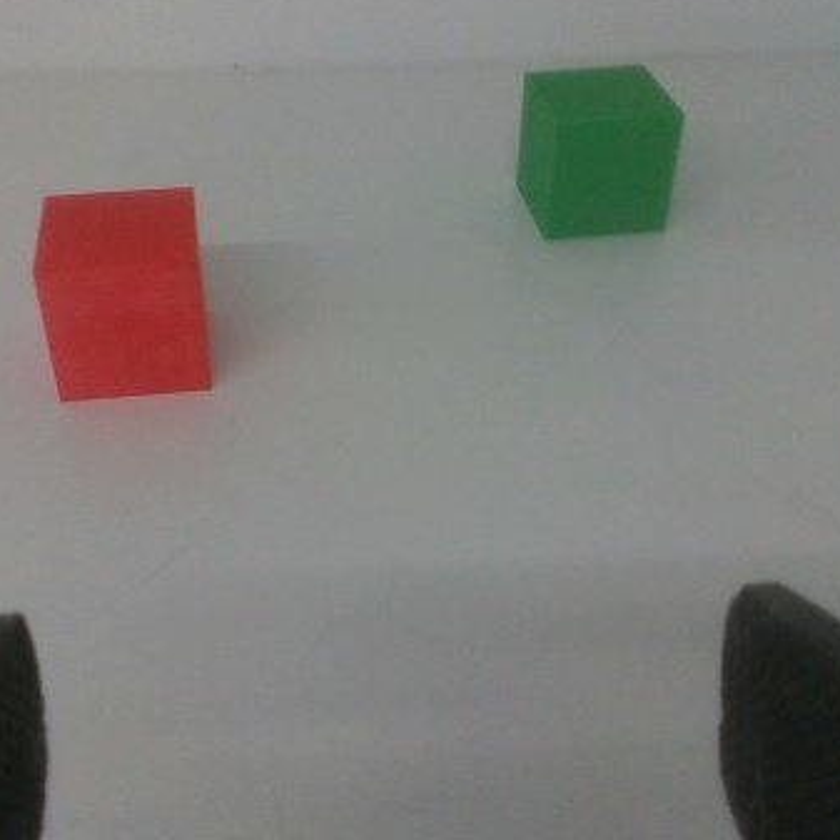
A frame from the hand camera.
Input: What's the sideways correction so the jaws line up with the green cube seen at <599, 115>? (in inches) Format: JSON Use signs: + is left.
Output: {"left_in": -3.5}
